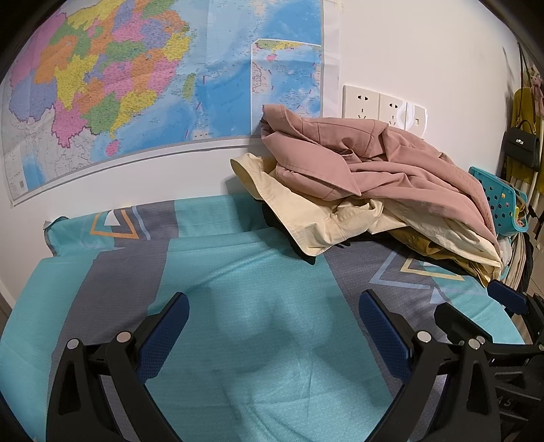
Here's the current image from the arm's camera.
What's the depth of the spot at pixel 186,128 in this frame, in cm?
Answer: 32.9 cm.
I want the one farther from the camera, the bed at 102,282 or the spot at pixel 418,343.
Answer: The bed at 102,282.
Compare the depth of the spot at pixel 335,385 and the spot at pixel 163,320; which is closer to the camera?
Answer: The spot at pixel 163,320.
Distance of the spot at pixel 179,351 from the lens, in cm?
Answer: 18.8 cm.
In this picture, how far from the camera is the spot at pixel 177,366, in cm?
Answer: 17.2 cm.
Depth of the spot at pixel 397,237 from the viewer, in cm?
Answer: 30.7 cm.
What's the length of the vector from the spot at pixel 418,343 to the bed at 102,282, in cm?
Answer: 39.6 cm.
